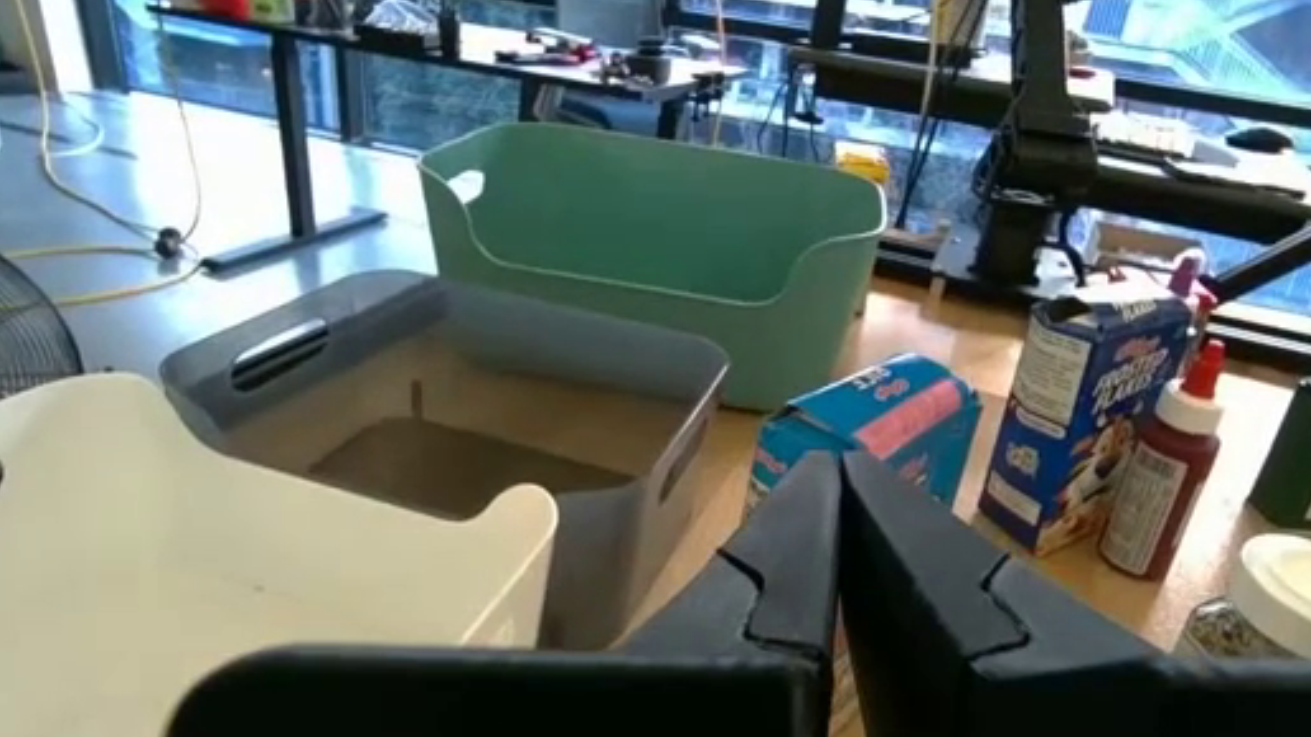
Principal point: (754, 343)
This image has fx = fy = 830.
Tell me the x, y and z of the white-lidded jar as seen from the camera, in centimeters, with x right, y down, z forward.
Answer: (15.1, 7.1, 22.1)
